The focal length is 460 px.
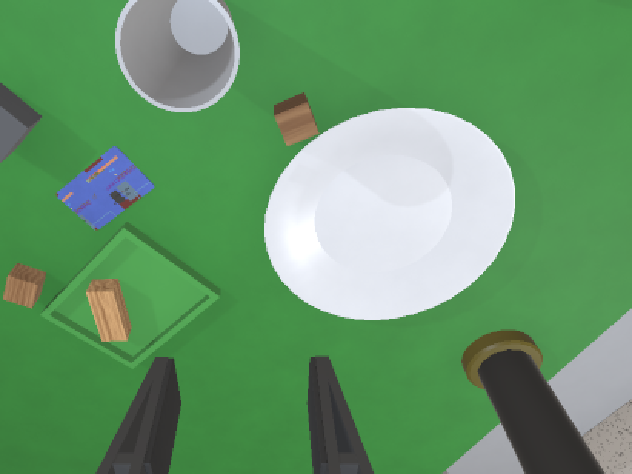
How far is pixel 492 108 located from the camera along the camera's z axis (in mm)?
426

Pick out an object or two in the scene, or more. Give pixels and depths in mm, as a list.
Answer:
- plate [389,213]: 470 mm
- tray [145,290]: 496 mm
- block [296,119]: 381 mm
- card [105,188]: 426 mm
- cup [177,46]: 356 mm

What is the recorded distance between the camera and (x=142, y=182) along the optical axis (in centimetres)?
42.7

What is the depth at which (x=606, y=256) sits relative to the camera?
532mm

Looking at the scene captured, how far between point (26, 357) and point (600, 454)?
6.253 ft

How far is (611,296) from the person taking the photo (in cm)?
56.6

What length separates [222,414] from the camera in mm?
631

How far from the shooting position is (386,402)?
0.642 metres

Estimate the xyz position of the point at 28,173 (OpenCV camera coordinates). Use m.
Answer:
(-0.278, -0.062, 0.410)

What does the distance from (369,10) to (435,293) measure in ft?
0.964

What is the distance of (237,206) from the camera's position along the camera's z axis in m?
0.453

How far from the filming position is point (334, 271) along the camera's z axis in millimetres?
501

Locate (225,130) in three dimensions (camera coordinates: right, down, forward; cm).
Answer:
(-8.4, -9.8, 40.9)
